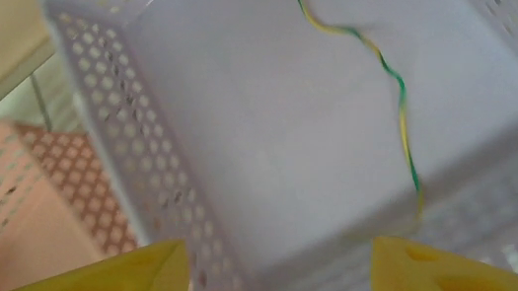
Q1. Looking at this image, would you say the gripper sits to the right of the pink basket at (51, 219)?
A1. Yes.

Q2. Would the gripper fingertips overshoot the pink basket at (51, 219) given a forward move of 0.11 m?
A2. No.

